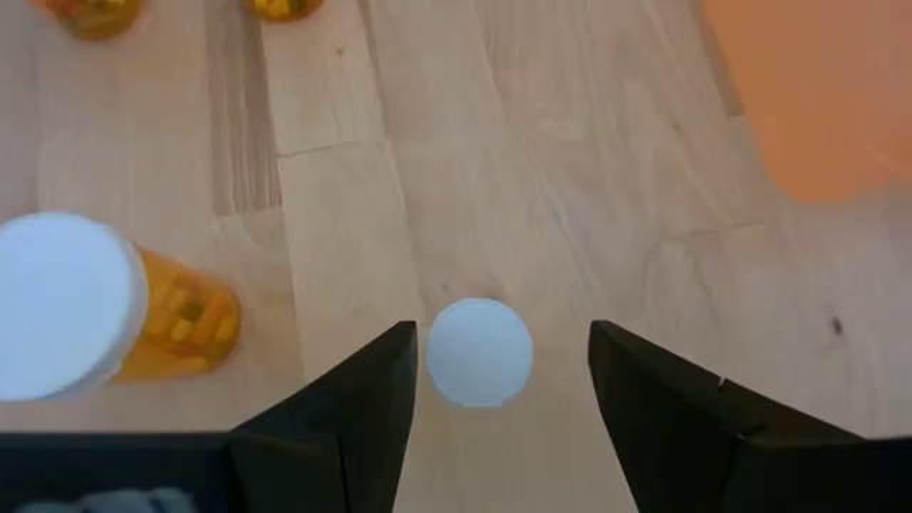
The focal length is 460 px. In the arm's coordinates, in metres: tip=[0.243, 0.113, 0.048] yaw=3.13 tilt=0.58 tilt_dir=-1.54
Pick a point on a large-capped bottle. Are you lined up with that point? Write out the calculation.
Large-capped bottle: pixel (86, 308)
Where the gripper would land: (502, 338)
Offset right in the image ≈ -0.098 m
Offset up in the image ≈ 0.006 m
Image right, in the arm's axes = (cos(yaw), sin(yaw)) = (cos(3.13), sin(3.13)) = (-1.000, 0.012)
Image up, in the arm's axes = (-sin(yaw), cos(yaw)) = (-0.012, -1.000)
Move = offset right × image right + offset up × image up = -0.098 × (-1.000, 0.012) + 0.006 × (-0.012, -1.000) = (0.098, -0.007) m
New position = tip + move = (0.243, 0.113) + (0.098, -0.007) = (0.341, 0.106) m
Length of the move = √(0.098² + (-0.007)²) = 0.098 m
Lined up (within 0.02 m)? 0.098 ≥ 0.02, so no
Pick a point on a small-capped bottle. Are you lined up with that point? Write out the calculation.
Small-capped bottle: pixel (479, 354)
Where the gripper would land: (502, 338)
Offset right in the image ≈ -0.005 m
Offset up in the image ≈ -0.004 m
Image right, in the arm's axes = (cos(yaw), sin(yaw)) = (cos(3.13), sin(3.13)) = (-1.000, 0.012)
Image up, in the arm's axes = (-sin(yaw), cos(yaw)) = (-0.012, -1.000)
Move = offset right × image right + offset up × image up = -0.005 × (-1.000, 0.012) + (-0.004) × (-0.012, -1.000) = (0.005, 0.004) m
New position = tip + move = (0.243, 0.113) + (0.005, 0.004) = (0.248, 0.117) m
Length of the move = √(0.005² + 0.004²) = 0.006 m
Lined up (within 0.02 m)? 0.006 < 0.02, so yes
